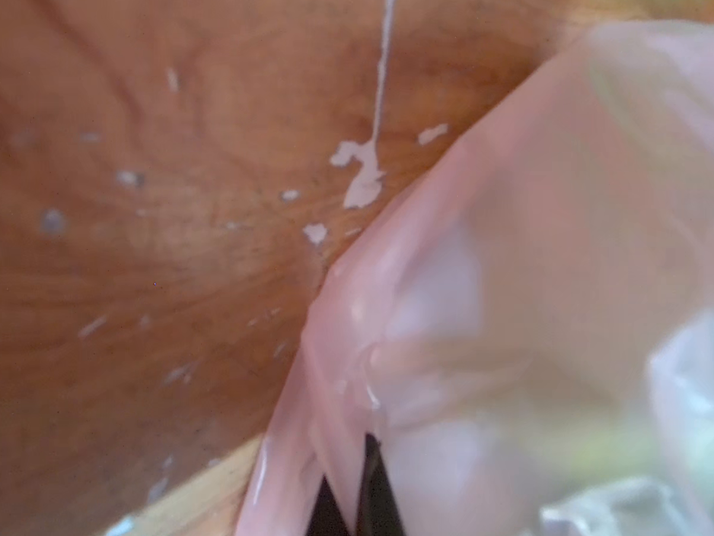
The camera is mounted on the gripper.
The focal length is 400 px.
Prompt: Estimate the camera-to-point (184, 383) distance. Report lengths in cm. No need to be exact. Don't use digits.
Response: seven centimetres

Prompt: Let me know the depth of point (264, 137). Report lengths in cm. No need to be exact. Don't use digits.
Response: six centimetres

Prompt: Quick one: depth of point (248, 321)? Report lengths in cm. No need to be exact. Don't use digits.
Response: seven centimetres

